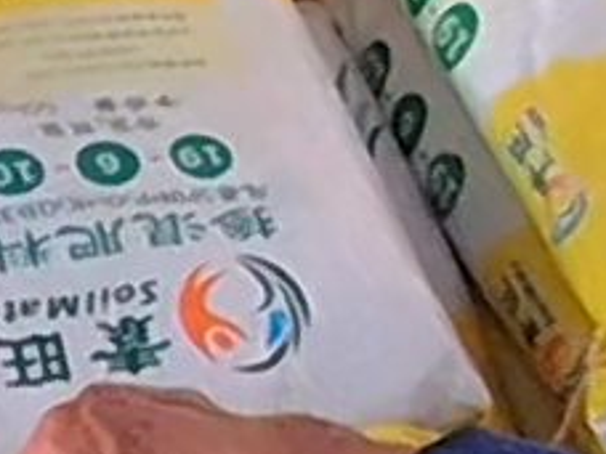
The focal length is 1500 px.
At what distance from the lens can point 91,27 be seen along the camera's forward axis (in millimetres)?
1350

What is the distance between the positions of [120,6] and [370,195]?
0.989 ft

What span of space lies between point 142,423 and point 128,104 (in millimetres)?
754

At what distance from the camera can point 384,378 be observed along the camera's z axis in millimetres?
1175

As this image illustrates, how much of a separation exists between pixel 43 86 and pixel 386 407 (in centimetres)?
40.7

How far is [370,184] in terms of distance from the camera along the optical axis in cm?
128.9

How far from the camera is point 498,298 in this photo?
56.33 inches

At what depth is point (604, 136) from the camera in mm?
1281

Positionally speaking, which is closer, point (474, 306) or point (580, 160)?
point (580, 160)

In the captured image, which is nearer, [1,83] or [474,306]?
[1,83]

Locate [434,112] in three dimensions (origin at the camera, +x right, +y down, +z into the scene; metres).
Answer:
(0.134, -0.118, 1.563)

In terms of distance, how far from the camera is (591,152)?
128.0 centimetres

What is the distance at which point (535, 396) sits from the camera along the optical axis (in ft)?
4.598

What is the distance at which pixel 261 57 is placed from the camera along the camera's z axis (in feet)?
4.457

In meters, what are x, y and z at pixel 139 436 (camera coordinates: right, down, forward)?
(-0.059, 0.077, 0.545)

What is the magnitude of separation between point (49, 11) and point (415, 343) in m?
0.464

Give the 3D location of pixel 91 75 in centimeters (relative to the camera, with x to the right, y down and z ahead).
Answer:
(-18.5, -13.3, 130.6)

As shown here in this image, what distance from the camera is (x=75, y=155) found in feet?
3.997

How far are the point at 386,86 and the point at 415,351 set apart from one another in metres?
0.501

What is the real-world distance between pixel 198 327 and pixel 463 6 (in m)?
0.456
